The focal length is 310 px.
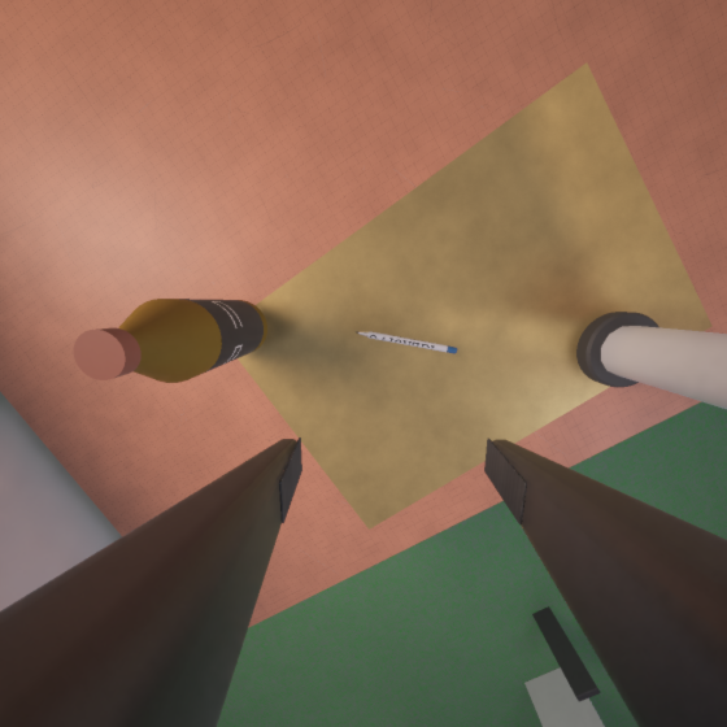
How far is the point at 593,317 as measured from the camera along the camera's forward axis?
1.239 feet

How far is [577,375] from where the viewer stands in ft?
1.285

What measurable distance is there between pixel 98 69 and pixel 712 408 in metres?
2.091

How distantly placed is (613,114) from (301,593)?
715mm

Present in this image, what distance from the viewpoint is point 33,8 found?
0.324m

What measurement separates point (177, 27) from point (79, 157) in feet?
0.569

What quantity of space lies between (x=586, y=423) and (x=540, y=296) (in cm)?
17.8

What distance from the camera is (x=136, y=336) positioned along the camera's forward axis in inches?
7.80

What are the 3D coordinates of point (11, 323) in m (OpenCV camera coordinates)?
(-0.437, -0.049, 0.387)

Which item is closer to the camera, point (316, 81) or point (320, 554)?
point (316, 81)

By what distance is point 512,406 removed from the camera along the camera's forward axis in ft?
1.313

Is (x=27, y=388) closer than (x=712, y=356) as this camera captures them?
No

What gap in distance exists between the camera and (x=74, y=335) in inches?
15.32

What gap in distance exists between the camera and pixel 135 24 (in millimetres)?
325

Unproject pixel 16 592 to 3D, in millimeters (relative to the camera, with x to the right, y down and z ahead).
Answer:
(-383, 253, 345)

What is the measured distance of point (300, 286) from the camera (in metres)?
0.374

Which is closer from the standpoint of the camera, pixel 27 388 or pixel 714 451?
pixel 27 388
